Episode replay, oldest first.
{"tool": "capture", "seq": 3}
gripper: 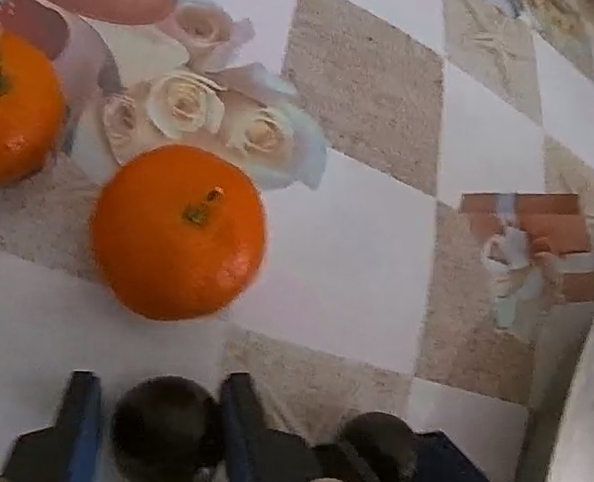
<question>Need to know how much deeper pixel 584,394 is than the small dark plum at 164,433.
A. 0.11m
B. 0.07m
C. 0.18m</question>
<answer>A. 0.11m</answer>
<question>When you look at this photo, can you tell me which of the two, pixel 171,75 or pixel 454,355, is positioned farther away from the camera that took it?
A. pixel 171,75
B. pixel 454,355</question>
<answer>B. pixel 454,355</answer>
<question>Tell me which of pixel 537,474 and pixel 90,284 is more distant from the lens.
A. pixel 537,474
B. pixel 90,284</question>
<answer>A. pixel 537,474</answer>
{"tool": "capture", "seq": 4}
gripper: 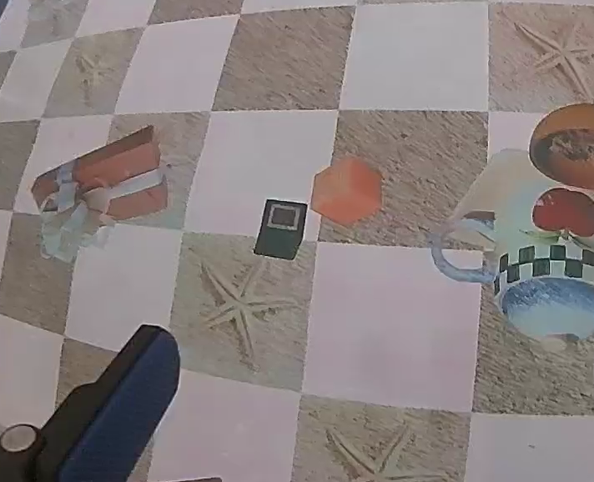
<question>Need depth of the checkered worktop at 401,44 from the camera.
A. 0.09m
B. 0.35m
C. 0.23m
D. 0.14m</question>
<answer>C. 0.23m</answer>
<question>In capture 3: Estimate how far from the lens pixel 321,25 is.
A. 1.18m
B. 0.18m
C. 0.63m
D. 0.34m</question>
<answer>B. 0.18m</answer>
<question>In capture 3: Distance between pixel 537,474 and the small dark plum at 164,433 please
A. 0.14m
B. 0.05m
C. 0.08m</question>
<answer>A. 0.14m</answer>
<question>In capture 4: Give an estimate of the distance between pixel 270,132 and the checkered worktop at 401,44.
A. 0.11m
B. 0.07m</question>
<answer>B. 0.07m</answer>
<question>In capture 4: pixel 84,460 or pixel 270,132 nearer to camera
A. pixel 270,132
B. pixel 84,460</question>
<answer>B. pixel 84,460</answer>
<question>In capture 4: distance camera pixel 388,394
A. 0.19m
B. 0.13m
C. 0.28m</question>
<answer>A. 0.19m</answer>
